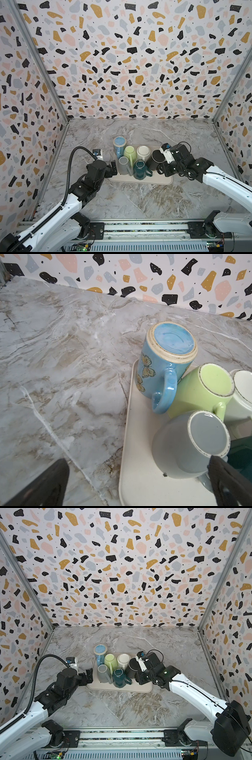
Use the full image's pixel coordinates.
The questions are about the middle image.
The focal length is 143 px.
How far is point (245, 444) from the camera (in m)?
0.188
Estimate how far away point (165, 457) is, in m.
0.193
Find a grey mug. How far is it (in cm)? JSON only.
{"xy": [191, 445], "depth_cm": 15.2}
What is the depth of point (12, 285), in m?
0.390
